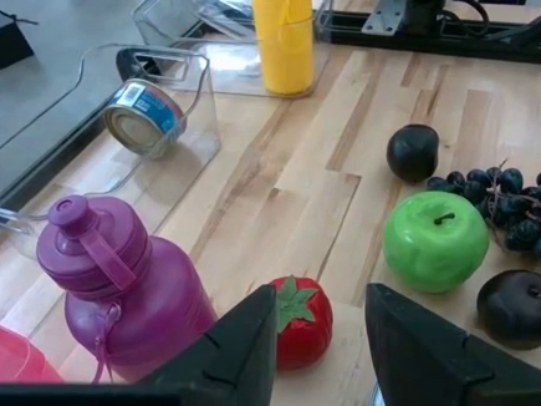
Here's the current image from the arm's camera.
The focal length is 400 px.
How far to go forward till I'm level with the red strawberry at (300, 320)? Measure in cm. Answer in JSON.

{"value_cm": 14.0}

